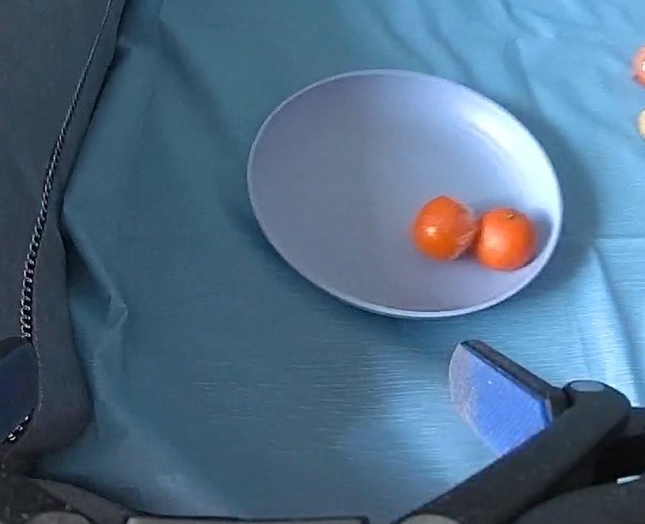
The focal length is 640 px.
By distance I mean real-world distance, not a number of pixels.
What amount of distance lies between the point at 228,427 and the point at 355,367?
0.241 feet

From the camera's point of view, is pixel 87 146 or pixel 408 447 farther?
pixel 87 146

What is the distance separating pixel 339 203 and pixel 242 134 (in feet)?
0.292

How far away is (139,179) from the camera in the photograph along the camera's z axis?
0.396 m

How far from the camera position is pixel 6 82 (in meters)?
0.301

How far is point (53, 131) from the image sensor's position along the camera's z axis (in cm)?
35.4

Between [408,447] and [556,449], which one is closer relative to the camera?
[556,449]

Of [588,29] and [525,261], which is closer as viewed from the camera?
[525,261]

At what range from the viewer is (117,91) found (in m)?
0.441

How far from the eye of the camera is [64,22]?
0.376 meters

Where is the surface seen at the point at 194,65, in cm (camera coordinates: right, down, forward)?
(-9.8, -15.1, 46.4)

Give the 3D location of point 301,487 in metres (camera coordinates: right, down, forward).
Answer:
(-0.008, 0.111, 0.297)

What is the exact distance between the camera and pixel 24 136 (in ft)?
1.031

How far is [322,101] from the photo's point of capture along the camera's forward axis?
1.388 feet

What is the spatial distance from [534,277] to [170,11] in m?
0.368

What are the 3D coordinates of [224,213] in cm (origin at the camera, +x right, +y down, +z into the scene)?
(-6.0, -2.9, 38.3)

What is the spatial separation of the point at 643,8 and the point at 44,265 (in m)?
0.601

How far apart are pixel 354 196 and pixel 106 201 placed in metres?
0.155

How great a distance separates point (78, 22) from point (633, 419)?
1.388ft

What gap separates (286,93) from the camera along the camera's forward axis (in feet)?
1.485

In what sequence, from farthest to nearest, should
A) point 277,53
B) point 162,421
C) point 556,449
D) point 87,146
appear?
point 277,53 > point 87,146 > point 162,421 > point 556,449

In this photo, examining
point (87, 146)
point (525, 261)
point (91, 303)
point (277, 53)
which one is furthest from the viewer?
point (277, 53)

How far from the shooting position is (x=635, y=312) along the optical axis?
1.194 ft
